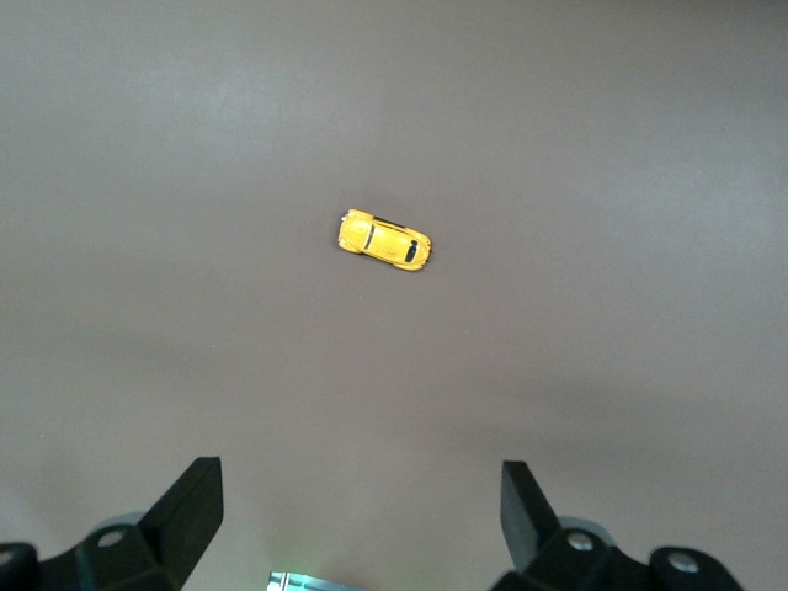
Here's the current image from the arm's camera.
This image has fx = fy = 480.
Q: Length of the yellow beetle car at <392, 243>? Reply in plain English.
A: At full length, the yellow beetle car at <392, 243> measures close to 10.6 centimetres.
